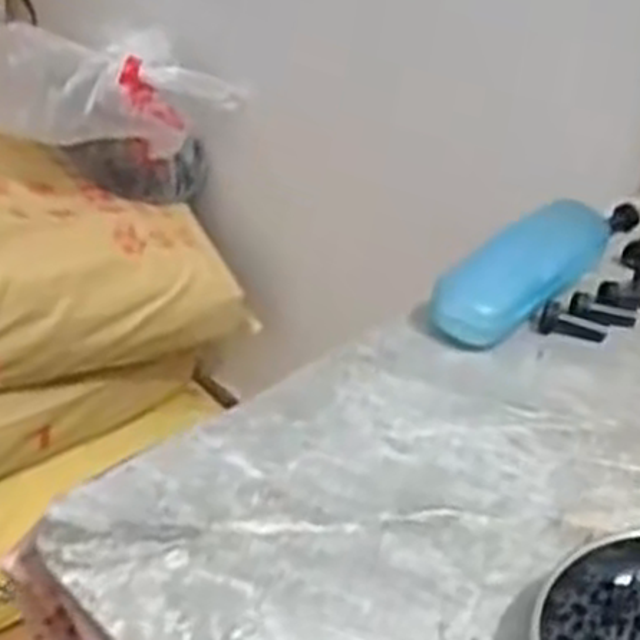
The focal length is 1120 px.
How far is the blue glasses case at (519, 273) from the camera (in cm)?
66.3
